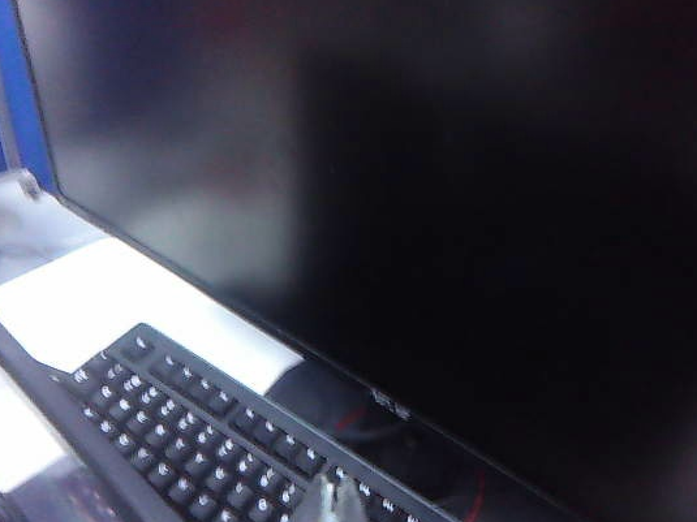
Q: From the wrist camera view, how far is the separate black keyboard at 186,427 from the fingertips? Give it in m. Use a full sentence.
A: The straight-line distance between the gripper tips and the separate black keyboard at 186,427 is 0.369 meters.
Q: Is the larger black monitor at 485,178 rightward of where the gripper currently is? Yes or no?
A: Yes.
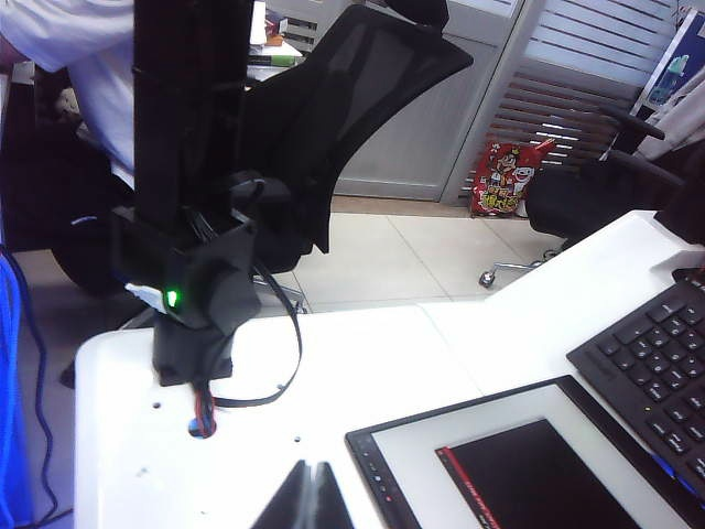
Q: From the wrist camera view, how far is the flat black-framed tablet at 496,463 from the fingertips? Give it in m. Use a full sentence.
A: The straight-line distance between the gripper tips and the flat black-framed tablet at 496,463 is 0.316 meters.
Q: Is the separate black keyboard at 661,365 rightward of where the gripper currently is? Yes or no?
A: Yes.
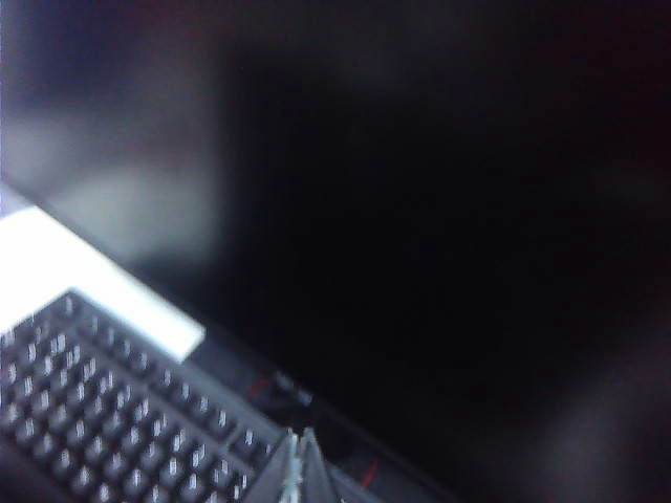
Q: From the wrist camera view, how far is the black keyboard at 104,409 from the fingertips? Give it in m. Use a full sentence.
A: The straight-line distance between the gripper tips and the black keyboard at 104,409 is 0.317 meters.
